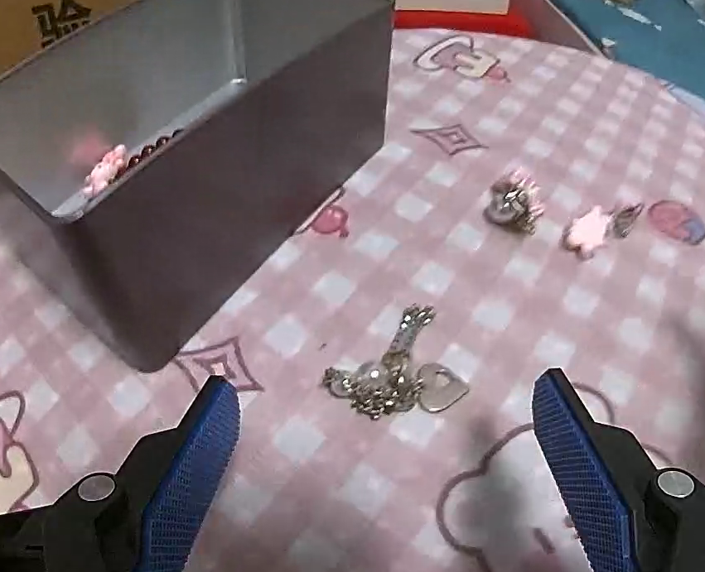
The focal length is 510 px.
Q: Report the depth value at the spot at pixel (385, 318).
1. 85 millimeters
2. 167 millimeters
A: 2
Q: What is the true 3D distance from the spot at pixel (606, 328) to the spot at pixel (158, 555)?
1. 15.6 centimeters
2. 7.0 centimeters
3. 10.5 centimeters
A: 1
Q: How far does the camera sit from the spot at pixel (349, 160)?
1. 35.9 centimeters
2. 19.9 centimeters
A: 2
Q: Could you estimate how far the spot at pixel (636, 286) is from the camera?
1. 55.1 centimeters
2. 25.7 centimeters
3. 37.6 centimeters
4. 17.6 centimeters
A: 4
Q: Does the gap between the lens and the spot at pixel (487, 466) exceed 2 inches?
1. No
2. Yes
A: 2
